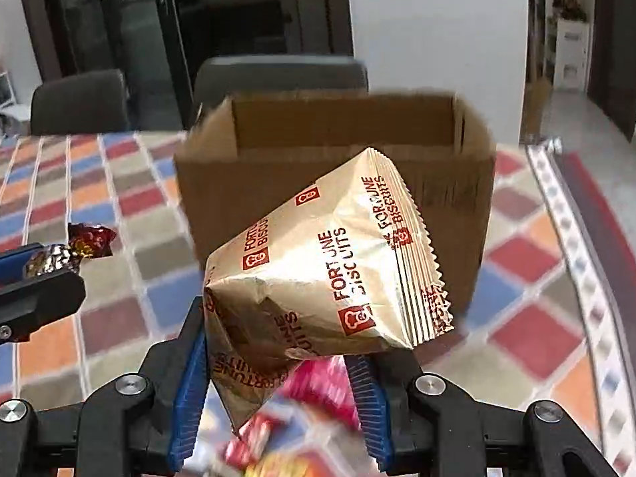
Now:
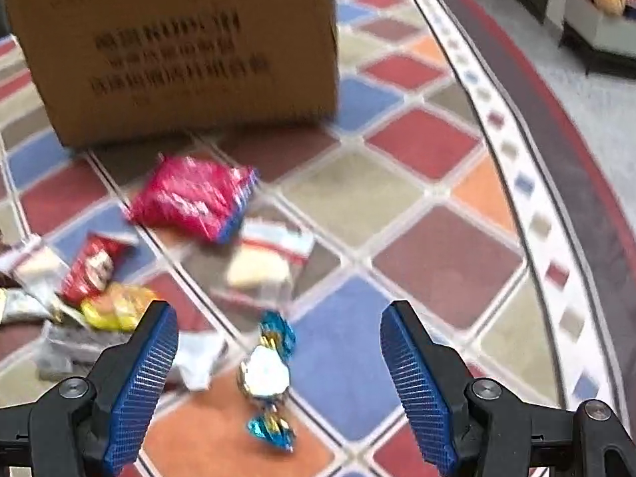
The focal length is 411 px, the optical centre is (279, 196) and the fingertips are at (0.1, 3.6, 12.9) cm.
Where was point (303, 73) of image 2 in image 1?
[449, 279]
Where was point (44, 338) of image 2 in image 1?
out of view
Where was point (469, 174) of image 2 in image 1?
[569, 373]
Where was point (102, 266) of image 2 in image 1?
[262, 437]
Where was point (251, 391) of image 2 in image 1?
out of view
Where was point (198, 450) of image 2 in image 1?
out of view
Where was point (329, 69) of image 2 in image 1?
[473, 277]
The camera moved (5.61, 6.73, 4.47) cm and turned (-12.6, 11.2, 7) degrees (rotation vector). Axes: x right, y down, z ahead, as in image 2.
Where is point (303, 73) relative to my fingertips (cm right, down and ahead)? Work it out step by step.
Same point in image 1: (449, 279)
Lens distortion: too large to triangulate
Estimated depth ≈ 27.0 cm
Right of the camera ≈ 1.6 cm
Down from the camera ≈ -8.4 cm
Offset = (right, down, depth) − fingertips = (1.6, -8.4, 27.0) − (0.1, 3.6, 12.9) = (1.5, -12.0, 14.1) cm
Is that point where the fingertips would close? no
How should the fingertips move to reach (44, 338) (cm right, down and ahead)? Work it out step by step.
Same point in image 1: out of view, so can't triangulate
Estimated depth ≈ 19.1 cm
Right of the camera ≈ -13.0 cm
Down from the camera ≈ 7.8 cm
Offset = (right, down, depth) − fingertips = (-13.0, 7.8, 19.1) − (0.1, 3.6, 12.9) = (-13.1, 4.2, 6.2) cm
Is that point where the fingertips would close? no
